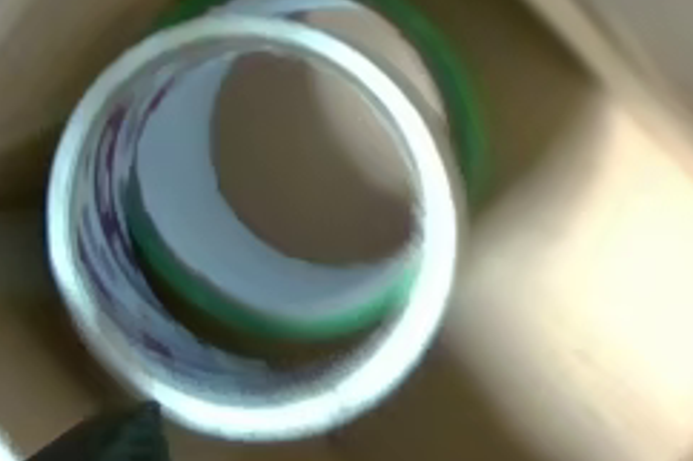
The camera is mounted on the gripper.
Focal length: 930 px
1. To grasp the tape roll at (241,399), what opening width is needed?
9.2 centimeters
